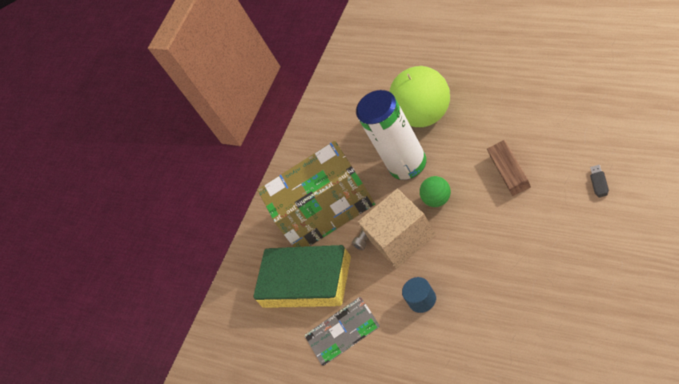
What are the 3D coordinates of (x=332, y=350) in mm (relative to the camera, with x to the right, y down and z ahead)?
(-8, 195, 1312)

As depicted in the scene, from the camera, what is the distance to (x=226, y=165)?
2.83 m

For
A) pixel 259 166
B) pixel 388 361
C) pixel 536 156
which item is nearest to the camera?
pixel 388 361

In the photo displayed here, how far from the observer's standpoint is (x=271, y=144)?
2.81 meters

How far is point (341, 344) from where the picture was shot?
1.31 meters

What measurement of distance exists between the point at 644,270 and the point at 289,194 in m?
0.45

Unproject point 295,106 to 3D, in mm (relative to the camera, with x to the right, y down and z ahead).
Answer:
(-116, -227, 2857)

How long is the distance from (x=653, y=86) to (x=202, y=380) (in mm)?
682

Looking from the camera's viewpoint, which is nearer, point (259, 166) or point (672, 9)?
point (672, 9)

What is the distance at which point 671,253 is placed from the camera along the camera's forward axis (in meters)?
1.22

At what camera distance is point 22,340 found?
2756mm

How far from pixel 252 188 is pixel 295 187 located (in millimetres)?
1386

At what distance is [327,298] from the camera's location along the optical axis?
1.33 metres

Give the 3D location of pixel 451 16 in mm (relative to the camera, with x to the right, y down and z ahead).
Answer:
(162, -255, 1552)

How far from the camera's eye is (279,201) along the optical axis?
4.504ft

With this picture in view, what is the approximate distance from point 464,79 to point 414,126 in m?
0.11

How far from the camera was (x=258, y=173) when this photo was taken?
9.102ft

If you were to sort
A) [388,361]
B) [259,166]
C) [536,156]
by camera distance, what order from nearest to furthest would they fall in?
[388,361] < [536,156] < [259,166]

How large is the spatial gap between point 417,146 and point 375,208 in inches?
4.18

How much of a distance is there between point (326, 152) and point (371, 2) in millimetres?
346

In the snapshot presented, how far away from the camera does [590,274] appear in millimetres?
1241
